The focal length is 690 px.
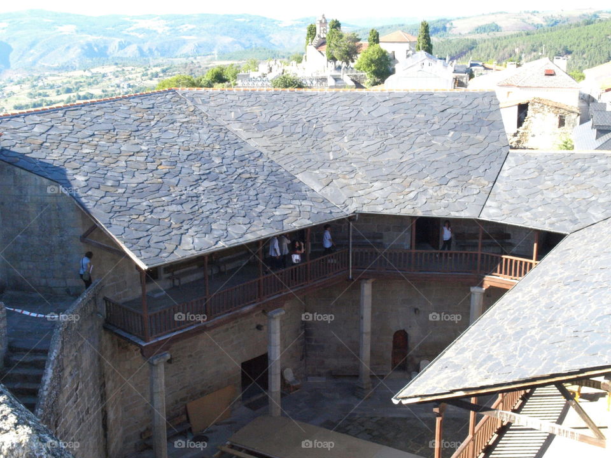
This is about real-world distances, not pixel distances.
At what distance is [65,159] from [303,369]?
10622 millimetres

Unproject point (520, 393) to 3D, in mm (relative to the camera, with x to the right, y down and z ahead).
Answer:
(4690, 3592, 15070)

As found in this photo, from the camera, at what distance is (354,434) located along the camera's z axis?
64.5ft

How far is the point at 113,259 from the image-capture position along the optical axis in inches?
680

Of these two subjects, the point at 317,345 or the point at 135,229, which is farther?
the point at 317,345

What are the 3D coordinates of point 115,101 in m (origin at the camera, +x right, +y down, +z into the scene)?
(-5.84, -3.92, 21.20)

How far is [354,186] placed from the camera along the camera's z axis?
20.3 metres

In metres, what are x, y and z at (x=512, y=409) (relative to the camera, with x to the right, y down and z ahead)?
(4.35, 3.80, 14.53)

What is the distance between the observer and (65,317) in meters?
14.3

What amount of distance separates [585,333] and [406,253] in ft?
33.3

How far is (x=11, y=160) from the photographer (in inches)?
645

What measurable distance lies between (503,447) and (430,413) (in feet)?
24.2

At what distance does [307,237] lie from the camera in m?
18.8

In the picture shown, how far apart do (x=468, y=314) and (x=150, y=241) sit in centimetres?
1138

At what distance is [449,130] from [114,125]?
410 inches

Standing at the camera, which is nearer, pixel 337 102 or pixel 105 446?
pixel 105 446

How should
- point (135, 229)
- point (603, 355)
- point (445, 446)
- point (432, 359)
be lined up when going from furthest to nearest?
point (432, 359), point (445, 446), point (135, 229), point (603, 355)

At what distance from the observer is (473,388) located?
10.7m

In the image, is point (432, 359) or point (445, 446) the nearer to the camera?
point (445, 446)

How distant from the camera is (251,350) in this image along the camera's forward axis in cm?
2103

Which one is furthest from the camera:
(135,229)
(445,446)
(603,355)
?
(445,446)

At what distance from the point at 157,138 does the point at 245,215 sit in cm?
430

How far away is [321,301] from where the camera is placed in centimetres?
2252
